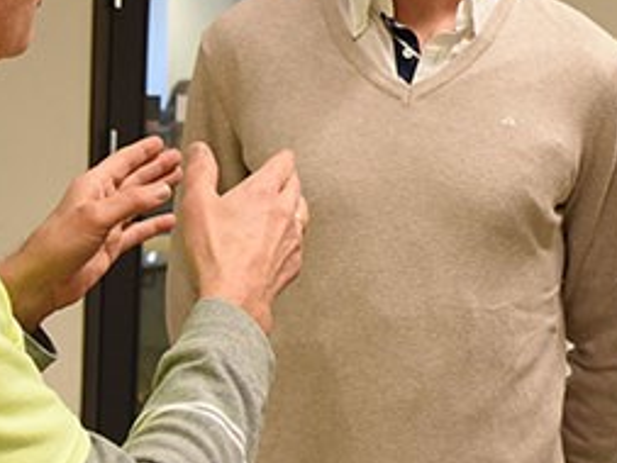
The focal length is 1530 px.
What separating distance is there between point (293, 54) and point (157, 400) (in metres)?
0.75

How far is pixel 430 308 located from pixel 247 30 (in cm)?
41

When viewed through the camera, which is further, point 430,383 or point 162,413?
point 430,383

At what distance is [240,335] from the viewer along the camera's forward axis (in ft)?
3.72

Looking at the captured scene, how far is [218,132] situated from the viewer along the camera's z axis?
1808 millimetres

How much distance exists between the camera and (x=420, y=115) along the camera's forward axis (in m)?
1.69

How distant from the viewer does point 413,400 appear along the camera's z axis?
5.37 ft

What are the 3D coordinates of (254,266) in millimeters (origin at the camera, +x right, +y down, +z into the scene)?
(-42, 27, 1209)

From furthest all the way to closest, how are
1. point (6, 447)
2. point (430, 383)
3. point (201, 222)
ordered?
point (430, 383) > point (201, 222) > point (6, 447)

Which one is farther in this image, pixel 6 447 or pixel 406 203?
pixel 406 203

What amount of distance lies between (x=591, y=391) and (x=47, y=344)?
78 centimetres

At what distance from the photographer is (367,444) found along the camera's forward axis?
1638 millimetres

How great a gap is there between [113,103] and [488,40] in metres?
2.08

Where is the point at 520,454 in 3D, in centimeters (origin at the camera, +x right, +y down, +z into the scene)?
(23, 24, 168)

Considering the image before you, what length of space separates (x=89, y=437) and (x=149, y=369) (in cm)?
301

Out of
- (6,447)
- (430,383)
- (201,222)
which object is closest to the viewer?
(6,447)

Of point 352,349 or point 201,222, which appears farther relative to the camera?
point 352,349

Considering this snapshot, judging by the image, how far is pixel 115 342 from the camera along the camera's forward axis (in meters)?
3.73

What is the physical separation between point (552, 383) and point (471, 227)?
0.22 metres

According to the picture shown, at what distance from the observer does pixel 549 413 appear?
5.66 feet

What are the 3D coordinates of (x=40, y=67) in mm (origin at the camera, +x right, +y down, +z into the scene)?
(-538, -332, 3092)

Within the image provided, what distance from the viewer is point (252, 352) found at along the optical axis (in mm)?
1134

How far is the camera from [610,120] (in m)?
1.76
